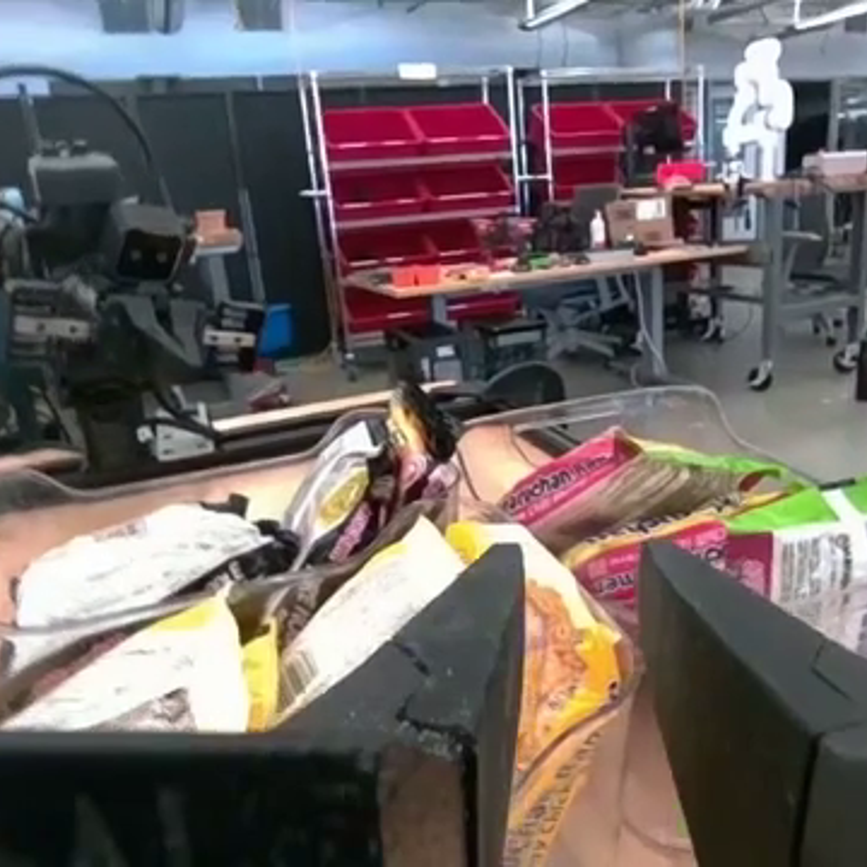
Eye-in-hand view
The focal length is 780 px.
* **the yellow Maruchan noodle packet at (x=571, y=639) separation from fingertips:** 14 centimetres
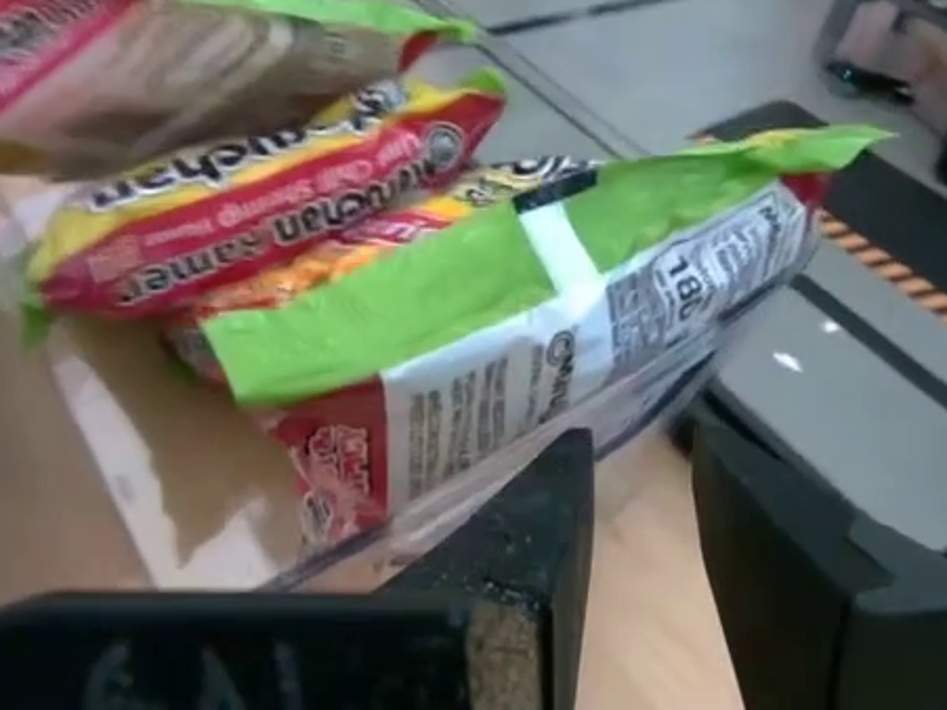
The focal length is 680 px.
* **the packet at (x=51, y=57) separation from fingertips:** 20 centimetres
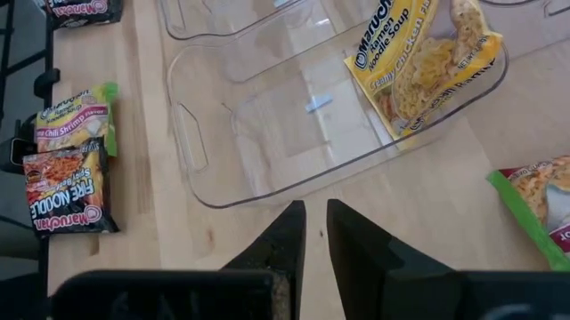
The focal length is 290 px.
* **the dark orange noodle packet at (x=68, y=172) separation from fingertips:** 39 centimetres
